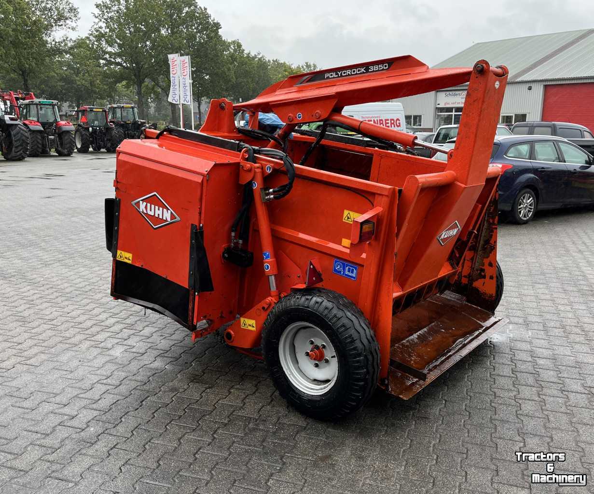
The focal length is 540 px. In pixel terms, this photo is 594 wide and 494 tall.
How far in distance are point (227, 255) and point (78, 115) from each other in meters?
27.1

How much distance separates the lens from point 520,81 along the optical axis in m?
33.4

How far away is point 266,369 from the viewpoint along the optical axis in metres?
3.98

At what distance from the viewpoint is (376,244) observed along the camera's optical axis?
10.3ft

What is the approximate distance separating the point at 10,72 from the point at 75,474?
36627 millimetres

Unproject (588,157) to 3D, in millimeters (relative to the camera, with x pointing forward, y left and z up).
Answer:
(10250, -5587, 1713)

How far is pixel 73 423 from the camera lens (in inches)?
130

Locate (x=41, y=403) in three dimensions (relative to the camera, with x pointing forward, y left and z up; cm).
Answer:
(353, 168, -103)

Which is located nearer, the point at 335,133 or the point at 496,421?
the point at 496,421

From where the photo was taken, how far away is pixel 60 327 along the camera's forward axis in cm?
476

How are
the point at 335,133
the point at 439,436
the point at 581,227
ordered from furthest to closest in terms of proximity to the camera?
the point at 581,227
the point at 335,133
the point at 439,436

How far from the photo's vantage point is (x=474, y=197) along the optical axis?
3.60 meters

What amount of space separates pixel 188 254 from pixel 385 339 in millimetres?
1404

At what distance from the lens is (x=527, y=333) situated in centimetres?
472

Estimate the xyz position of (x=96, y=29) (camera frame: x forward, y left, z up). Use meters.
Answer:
(46.28, 17.30, 18.78)

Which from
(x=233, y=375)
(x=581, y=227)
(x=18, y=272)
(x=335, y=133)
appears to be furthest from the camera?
(x=581, y=227)

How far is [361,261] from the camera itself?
127 inches

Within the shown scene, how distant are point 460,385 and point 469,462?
90 centimetres

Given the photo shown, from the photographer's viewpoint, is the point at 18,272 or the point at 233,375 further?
the point at 18,272

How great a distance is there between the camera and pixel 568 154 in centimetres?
999

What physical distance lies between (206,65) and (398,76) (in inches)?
2016

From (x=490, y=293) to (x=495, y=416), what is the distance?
1.29m

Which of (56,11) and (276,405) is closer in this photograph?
(276,405)
